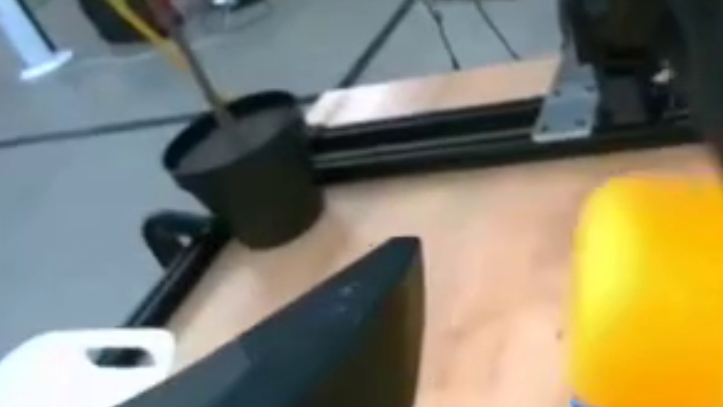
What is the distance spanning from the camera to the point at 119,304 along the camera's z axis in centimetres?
253.7

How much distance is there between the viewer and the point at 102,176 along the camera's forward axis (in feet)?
11.064

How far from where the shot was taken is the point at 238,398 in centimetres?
6.9

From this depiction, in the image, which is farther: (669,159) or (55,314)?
(55,314)

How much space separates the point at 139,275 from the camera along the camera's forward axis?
262.5 cm

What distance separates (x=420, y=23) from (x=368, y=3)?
573 mm

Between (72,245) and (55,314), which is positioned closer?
(55,314)

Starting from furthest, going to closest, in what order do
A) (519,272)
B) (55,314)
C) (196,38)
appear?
(196,38)
(55,314)
(519,272)

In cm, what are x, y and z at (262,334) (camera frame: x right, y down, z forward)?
(-0.9, 1.2, 8.1)

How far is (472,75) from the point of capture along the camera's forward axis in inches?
31.58

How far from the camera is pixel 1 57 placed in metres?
5.453

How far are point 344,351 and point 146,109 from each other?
385.4cm

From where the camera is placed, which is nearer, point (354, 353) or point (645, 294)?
point (354, 353)

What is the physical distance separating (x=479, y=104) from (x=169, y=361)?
35.7 cm

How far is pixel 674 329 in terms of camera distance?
0.174 metres

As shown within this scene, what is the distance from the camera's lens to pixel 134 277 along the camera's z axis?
8.609 feet

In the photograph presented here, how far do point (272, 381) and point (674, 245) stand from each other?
13.0cm

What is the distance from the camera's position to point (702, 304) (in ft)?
0.562

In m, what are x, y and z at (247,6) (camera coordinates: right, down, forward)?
(-0.601, -1.085, 4.539)

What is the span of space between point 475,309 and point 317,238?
195 millimetres

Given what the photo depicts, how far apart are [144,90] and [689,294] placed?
4047mm

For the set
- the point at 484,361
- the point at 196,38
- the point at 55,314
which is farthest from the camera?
the point at 196,38

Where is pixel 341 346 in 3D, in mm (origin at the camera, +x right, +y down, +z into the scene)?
(-1, 13, 77)
